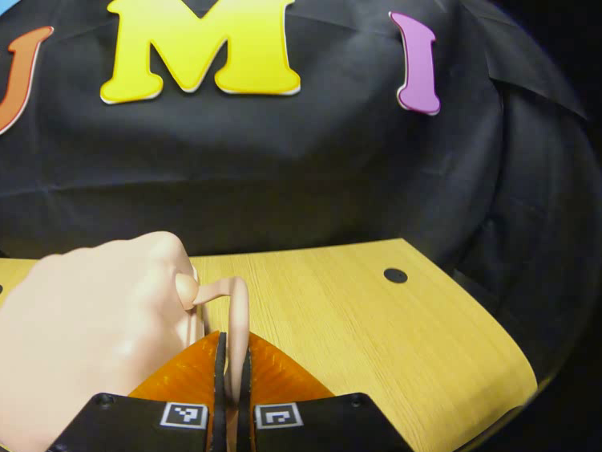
Q1. What's the z-distance of the small cream-pink suitcase near 80,337 from the camera (cm)?
A1. The small cream-pink suitcase near 80,337 sits 8.4 cm from the camera.

Q2. Camera-to-wooden table near 385,329 range (cm)?
A2. The camera sees the wooden table near 385,329 at a depth of 35.1 cm.

Q3. i need the depth for the surface at 305,286
Use cm.
A3. The z-distance from the camera to the surface at 305,286 is 43.1 cm.

Q4. Which is nearer in depth, the surface at 160,386 or the surface at 144,331?
A4. Of the surface at 160,386 and the surface at 144,331, the camera is closer to the surface at 160,386.

Q5. Where along the depth axis is the surface at 345,99, counting from the camera (cm)?
A5. The depth of the surface at 345,99 is 40.9 cm.

Q6. i need the depth for the surface at 385,301
Use cm.
A6. From the lens, the surface at 385,301 is about 41.2 cm away.

Q7. If I'm looking through this camera, how far away is the surface at 308,193 (cm)?
A7. The surface at 308,193 sits 47.7 cm from the camera.

Q8. How much distance separates the camera from the surface at 352,203 (cm)?
A8. The surface at 352,203 is at a depth of 52.7 cm.

